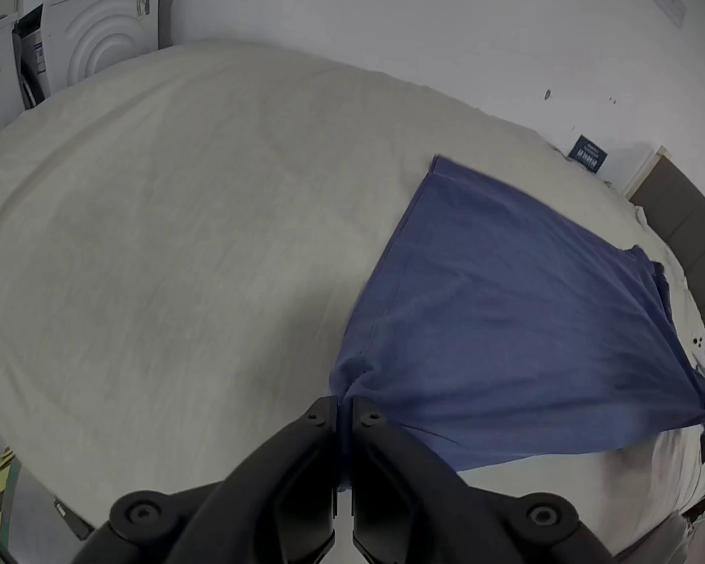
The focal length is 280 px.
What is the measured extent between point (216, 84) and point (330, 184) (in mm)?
392

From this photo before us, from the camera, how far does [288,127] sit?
0.354 metres

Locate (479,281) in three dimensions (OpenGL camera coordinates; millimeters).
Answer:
(122, 0, -256)

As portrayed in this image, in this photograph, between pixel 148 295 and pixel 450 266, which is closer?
pixel 148 295

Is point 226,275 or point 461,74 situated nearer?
point 226,275

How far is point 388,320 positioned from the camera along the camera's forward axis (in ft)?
0.682

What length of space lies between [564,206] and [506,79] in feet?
2.179

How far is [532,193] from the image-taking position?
0.434 metres

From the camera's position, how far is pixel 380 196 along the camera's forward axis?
30.5 centimetres

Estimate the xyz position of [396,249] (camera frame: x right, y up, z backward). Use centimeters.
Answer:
(4.1, 3.0, -25.8)

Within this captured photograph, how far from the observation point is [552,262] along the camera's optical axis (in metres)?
0.310

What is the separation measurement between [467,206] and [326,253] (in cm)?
19.6

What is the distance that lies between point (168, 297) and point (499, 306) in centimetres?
28.4

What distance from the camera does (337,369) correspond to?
0.603ft

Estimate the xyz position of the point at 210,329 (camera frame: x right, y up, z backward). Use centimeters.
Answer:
(-9.8, -3.3, -17.8)

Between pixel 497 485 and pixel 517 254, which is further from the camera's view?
pixel 517 254

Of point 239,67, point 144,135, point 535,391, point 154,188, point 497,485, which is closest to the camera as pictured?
point 497,485

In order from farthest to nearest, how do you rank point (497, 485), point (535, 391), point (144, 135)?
point (144, 135) > point (535, 391) > point (497, 485)

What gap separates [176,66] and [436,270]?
788mm

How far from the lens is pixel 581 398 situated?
20.7 cm

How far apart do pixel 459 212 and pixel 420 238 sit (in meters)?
0.080

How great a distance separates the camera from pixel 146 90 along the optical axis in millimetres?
370

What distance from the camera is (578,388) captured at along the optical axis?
0.212 metres
